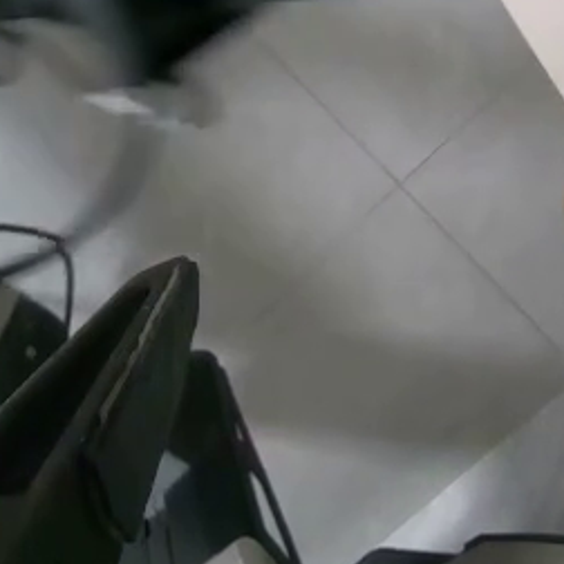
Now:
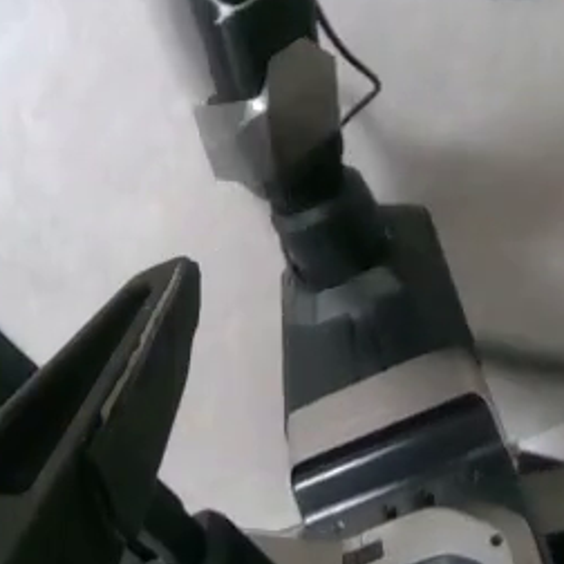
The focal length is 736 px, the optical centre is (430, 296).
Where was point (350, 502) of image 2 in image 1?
out of view
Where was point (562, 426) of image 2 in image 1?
[476, 465]
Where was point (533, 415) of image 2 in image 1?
[443, 463]
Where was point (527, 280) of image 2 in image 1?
[380, 349]
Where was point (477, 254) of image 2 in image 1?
[317, 342]
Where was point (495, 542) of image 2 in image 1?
out of view
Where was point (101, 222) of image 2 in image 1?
out of view
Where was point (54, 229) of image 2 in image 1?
out of view
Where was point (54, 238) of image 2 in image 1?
out of view
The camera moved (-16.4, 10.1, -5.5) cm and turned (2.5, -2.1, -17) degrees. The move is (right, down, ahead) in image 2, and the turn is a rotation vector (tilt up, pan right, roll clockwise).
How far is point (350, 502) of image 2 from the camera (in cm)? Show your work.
Same point in image 1: out of view, so can't triangulate
Depth by eye ≈ 48.9 cm
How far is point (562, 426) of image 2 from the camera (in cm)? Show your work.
Same point in image 1: (476, 465)
Lens distortion: small
Without the rotation = (476, 465) rotated by (-2.5, 2.1, 17) degrees = (446, 509)
Disparity in x = 446 - 562 = -116 px
Pixels from centre = 446 - 430 = 16 px
Depth = (focal length · move right - pixels from centre · move ahead) / disparity = (736 · (-16.4) - 16 · (-5.5)) / (-116) = (-12070.4 - (-88)) / (-116) = -11982.4 / (-116) = 103.3 cm
